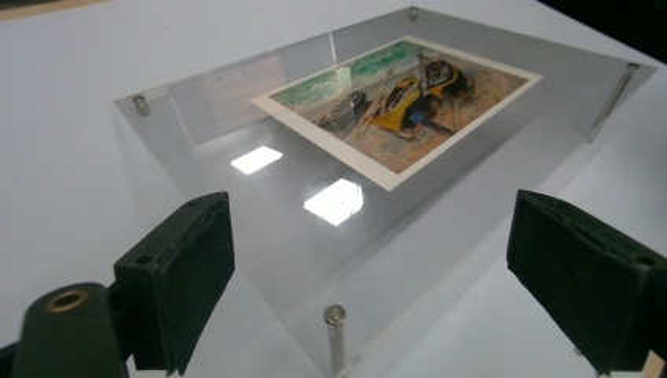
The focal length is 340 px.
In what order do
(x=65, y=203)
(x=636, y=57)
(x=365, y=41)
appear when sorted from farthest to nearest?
(x=636, y=57), (x=365, y=41), (x=65, y=203)

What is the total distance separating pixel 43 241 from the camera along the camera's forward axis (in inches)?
7.56

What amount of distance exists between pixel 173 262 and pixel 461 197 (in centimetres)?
21.8

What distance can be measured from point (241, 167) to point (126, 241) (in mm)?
83

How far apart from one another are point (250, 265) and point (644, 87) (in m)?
0.442

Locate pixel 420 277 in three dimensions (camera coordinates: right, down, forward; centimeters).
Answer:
(5.2, 5.3, 20.4)

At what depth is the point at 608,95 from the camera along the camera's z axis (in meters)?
0.347

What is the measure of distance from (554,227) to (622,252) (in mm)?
15

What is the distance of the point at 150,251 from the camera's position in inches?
2.58

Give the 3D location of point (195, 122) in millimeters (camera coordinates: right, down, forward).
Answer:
(-105, -51, 259)

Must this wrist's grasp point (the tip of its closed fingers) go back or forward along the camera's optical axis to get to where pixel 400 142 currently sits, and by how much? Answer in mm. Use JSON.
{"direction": "forward", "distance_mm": 88}

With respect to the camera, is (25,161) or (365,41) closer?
(25,161)

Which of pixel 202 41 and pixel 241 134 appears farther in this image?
pixel 202 41

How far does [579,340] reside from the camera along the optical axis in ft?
0.239

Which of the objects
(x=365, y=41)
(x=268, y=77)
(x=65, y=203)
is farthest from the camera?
(x=365, y=41)

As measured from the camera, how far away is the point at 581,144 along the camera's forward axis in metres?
0.296

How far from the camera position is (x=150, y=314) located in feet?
0.203

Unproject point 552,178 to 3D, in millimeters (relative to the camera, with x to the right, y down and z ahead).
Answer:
(172, -8, 267)

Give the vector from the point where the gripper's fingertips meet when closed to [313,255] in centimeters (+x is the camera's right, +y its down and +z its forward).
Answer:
(-2.2, 3.2, 9.2)

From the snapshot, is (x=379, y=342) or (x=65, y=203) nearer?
(x=379, y=342)

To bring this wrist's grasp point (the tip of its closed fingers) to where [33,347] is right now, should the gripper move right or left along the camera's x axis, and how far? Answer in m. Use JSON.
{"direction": "left", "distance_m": 0.053}

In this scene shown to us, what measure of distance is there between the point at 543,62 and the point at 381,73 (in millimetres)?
221

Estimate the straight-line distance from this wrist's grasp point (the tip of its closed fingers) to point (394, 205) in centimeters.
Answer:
12.4

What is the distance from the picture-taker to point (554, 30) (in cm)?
41.9

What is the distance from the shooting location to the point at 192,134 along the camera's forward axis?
0.251 metres

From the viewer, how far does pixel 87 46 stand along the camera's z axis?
0.982 feet

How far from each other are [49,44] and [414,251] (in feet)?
1.147
